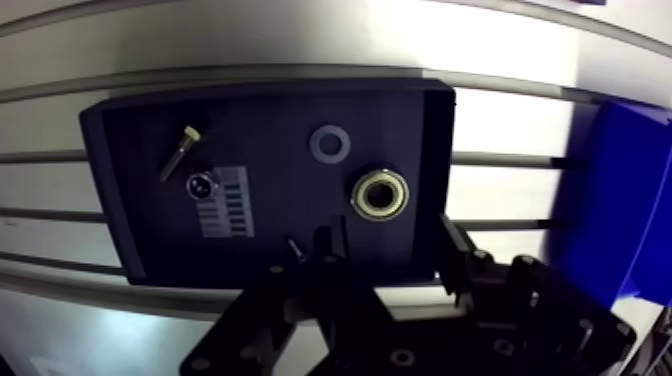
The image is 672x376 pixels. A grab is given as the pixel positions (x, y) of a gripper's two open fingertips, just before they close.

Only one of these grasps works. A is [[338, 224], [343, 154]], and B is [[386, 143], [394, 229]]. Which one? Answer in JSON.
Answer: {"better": "B", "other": "slips"}

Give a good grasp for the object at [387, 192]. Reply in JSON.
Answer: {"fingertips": [[369, 223], [376, 154]]}

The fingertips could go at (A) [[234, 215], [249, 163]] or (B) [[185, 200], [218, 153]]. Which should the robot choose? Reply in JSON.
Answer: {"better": "B", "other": "misses"}

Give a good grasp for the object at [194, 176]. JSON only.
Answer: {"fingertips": [[175, 198], [237, 163]]}

